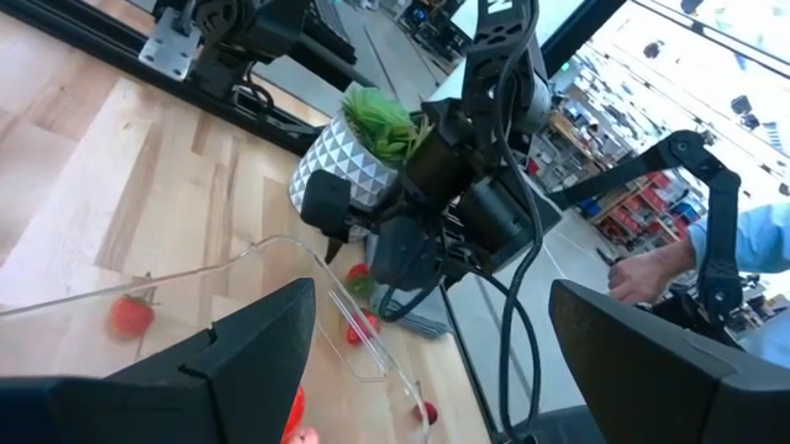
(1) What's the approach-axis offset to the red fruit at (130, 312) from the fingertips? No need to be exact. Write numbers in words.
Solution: fourteen centimetres
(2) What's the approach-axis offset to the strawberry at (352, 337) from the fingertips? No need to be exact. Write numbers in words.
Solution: twenty-five centimetres
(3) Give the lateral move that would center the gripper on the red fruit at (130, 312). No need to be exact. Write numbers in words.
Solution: twenty centimetres to the left
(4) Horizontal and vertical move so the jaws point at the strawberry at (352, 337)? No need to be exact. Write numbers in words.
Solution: six centimetres to the left; nineteen centimetres down
